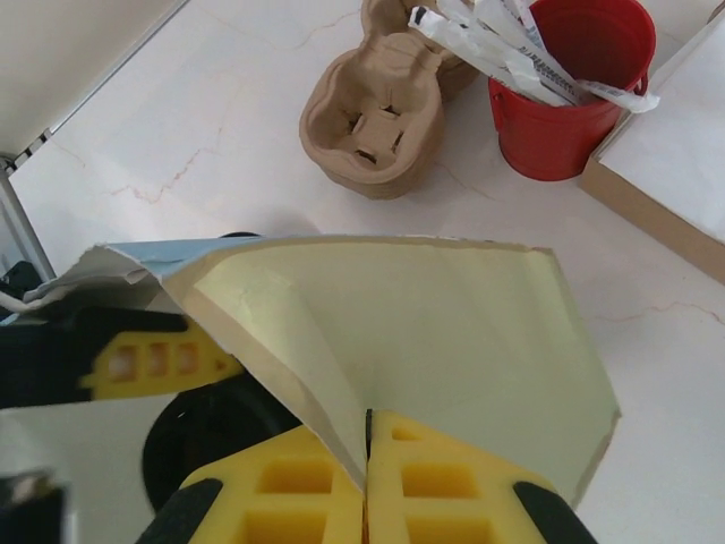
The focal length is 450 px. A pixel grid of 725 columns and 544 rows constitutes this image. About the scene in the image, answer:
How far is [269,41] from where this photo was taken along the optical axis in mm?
518

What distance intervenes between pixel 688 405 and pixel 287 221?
37.6 centimetres

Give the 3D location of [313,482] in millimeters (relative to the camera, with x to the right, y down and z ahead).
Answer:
(-8, 34, 72)

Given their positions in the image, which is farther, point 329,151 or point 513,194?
point 513,194

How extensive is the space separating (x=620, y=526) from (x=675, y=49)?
1.296ft

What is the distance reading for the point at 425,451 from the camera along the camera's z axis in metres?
0.07

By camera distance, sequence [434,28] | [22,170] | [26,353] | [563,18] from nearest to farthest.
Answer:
[26,353], [434,28], [563,18], [22,170]

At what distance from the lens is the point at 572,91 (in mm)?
292

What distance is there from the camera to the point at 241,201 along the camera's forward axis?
18.85 inches

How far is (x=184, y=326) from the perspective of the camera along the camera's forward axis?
14.8cm

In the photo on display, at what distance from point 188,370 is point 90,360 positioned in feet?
0.11

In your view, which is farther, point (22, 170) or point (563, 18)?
point (22, 170)

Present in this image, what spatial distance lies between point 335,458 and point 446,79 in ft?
1.20

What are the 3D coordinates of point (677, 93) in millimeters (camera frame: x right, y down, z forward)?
(241, -135, 334)

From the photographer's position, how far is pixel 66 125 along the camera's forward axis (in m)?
0.59

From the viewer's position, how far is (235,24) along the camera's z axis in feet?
1.77

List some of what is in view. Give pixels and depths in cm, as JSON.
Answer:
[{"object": "bag", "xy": [431, 340], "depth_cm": 11.9}]

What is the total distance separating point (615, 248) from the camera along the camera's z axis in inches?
14.35
